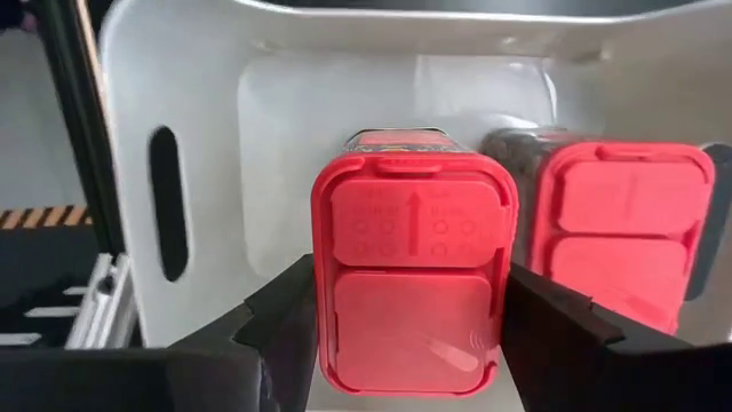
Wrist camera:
The picture puts the surface at (658, 177) at a depth of 4.0 in.
Seen from the camera, the surface at (503, 277) lies at a depth of 3.5 in.
Depth-wise, the surface at (111, 333) exceeds the surface at (328, 258) by 4.2 in.
The camera sees the surface at (400, 56) at a depth of 6.8 in.
The distance separating the surface at (111, 333) and the surface at (328, 258) is roughly 6.8 in.
